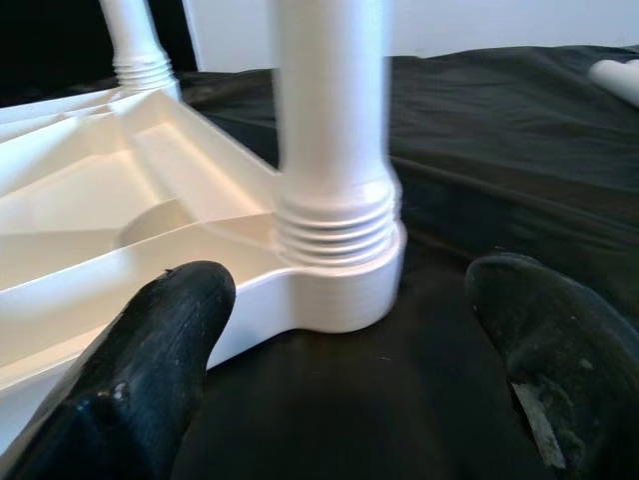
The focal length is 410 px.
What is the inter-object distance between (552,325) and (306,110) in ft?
0.29

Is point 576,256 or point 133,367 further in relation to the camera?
point 576,256

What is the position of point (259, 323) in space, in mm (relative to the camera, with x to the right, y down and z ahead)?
(-23, 32, 148)

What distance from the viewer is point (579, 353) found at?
64mm

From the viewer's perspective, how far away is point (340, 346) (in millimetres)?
151

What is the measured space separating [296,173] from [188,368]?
0.266 ft

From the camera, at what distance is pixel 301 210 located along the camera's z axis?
0.463 ft

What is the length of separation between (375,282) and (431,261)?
0.05 metres

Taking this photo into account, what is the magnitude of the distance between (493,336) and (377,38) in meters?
0.09

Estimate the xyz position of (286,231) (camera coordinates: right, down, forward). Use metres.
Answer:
(-0.013, -0.002, 0.150)

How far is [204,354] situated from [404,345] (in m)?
0.09

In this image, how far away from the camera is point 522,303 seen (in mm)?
79

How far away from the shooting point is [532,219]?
21.3cm

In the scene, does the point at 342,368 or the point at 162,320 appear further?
the point at 342,368

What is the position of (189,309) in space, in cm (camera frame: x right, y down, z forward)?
(-2.4, 1.3, 7.3)

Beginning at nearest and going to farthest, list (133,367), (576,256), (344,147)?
(133,367) → (344,147) → (576,256)

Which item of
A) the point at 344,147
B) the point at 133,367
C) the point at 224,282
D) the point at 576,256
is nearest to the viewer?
the point at 133,367

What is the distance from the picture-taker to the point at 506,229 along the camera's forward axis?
0.20 m

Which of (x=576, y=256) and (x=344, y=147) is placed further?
(x=576, y=256)

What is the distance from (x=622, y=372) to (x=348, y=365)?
0.314ft

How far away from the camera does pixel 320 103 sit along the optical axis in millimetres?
120

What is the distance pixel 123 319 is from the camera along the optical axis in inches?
2.71

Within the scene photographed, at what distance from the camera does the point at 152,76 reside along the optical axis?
0.957 feet
